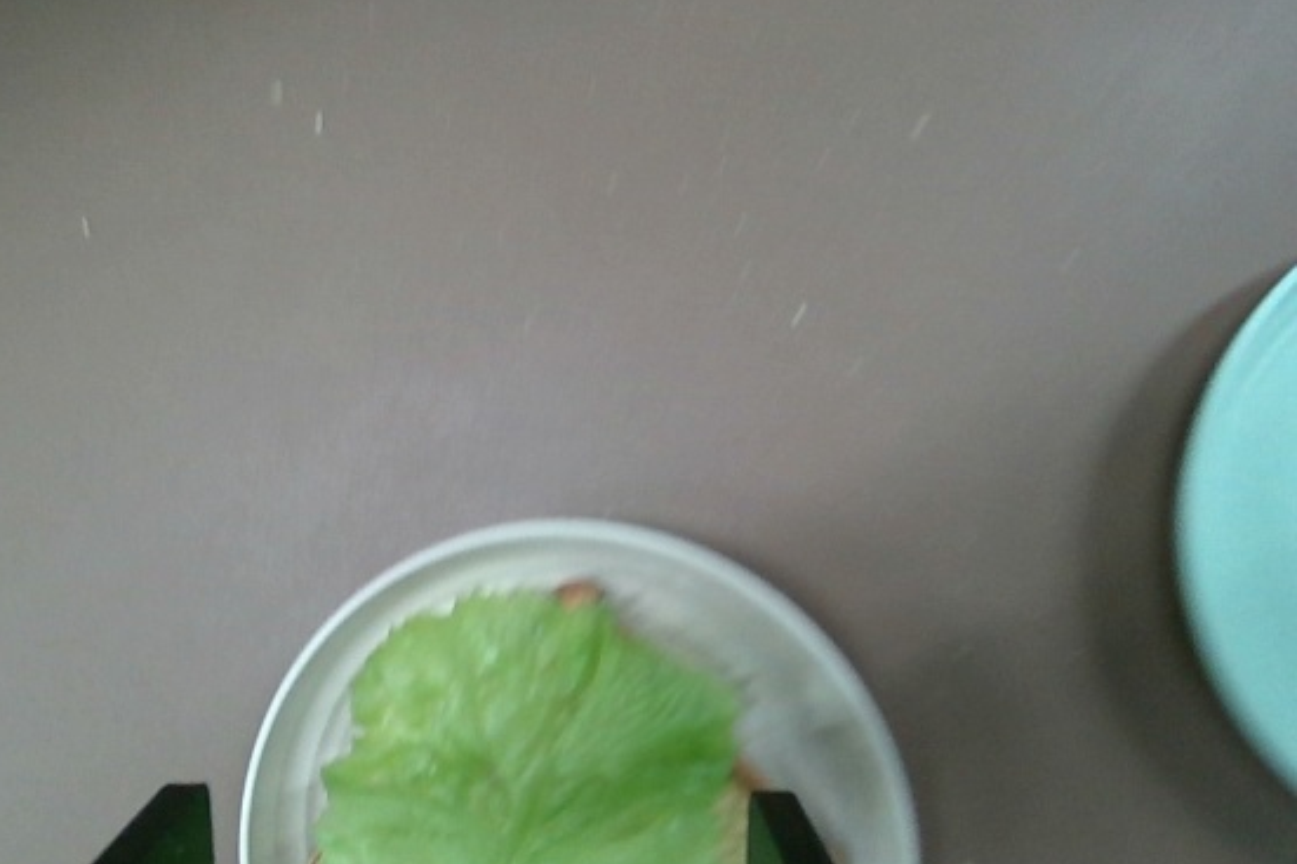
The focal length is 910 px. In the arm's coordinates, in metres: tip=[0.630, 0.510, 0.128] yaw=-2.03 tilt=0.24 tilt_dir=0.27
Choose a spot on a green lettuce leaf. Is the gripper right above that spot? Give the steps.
Green lettuce leaf: pixel (533, 794)
Going straight down, the gripper lands at: (562, 710)
Gap right in the picture ≈ -0.009 m
Gap up in the picture ≈ -0.023 m
Picture right, in the arm's axes = (cos(yaw), sin(yaw)) = (cos(-2.03), sin(-2.03)) = (-0.443, -0.896)
Picture up, in the arm's axes = (-sin(yaw), cos(yaw)) = (0.896, -0.443)
Move = gap right × picture right + gap up × picture up = -0.009 × (-0.443, -0.896) + (-0.023) × (0.896, -0.443) = (-0.017, 0.018) m
Goal = tip + move = (0.630, 0.510) + (-0.017, 0.018) = (0.613, 0.528) m
Distance to move = √((-0.017)² + 0.018²) = 0.025 m
Lined up (within 0.02 m)? 0.025 ≥ 0.02, so no
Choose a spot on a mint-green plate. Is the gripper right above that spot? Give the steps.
Mint-green plate: pixel (1248, 547)
Going straight down, the gripper lands at: (562, 710)
Gap right in the picture ≈ 0.190 m
Gap up in the picture ≈ 0.044 m
Picture right, in the arm's axes = (cos(yaw), sin(yaw)) = (cos(-2.03), sin(-2.03)) = (-0.443, -0.896)
Picture up, in the arm's axes = (-sin(yaw), cos(yaw)) = (0.896, -0.443)
Move = gap right × picture right + gap up × picture up = 0.190 × (-0.443, -0.896) + 0.044 × (0.896, -0.443) = (-0.045, -0.190) m
Goal = tip + move = (0.630, 0.510) + (-0.045, -0.190) = (0.585, 0.320) m
Distance to move = √((-0.045)² + (-0.190)²) = 0.195 m
Lined up (within 0.02 m)? 0.195 ≥ 0.02, so no
